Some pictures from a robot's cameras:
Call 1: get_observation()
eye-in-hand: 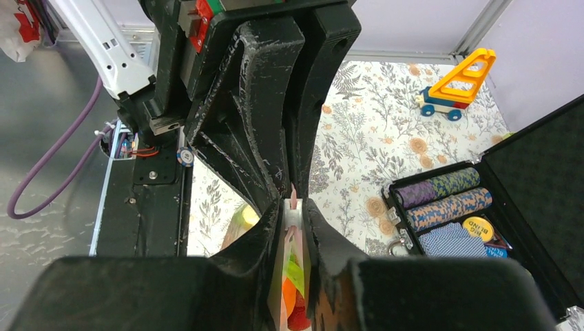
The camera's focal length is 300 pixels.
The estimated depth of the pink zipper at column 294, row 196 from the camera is 15.5 centimetres.
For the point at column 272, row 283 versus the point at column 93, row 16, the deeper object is the point at column 93, row 16.
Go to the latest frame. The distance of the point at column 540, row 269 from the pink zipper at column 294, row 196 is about 56.1 centimetres.
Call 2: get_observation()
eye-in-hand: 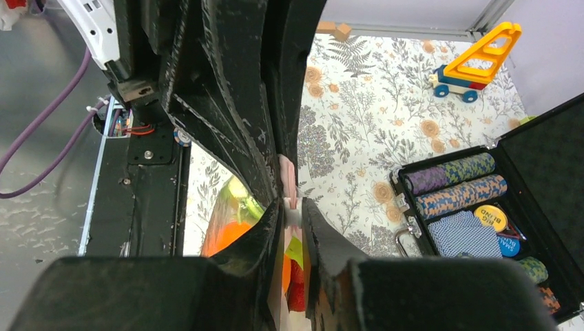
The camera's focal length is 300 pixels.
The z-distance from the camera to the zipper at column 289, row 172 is 14.5 centimetres.
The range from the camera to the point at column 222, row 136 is 15.3 centimetres.
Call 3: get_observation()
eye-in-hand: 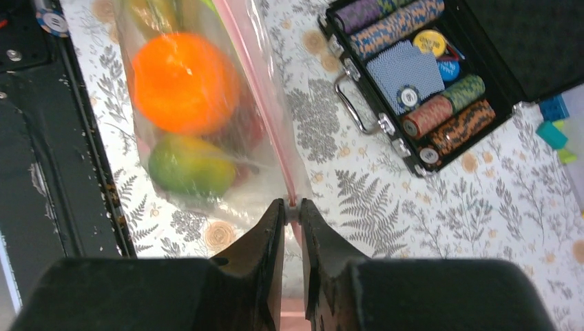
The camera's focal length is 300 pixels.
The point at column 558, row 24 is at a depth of 41.3 centimetres.
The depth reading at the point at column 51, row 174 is 37.9 centimetres.
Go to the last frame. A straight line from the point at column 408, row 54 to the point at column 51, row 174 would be 53.3 centimetres long.
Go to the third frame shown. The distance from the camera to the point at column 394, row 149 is 46.9 centimetres.
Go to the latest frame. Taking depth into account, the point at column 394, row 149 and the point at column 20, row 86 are 52.9 centimetres apart.
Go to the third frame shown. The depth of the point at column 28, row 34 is 39.0 centimetres.
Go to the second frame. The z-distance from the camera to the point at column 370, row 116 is 58.9 centimetres.
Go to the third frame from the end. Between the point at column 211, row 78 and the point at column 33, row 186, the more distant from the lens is the point at column 33, row 186.
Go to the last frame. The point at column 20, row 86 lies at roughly 38.4 centimetres from the camera.
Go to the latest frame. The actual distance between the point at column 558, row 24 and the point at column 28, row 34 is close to 72.2 centimetres.
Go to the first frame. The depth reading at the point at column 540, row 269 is 49.8 centimetres.
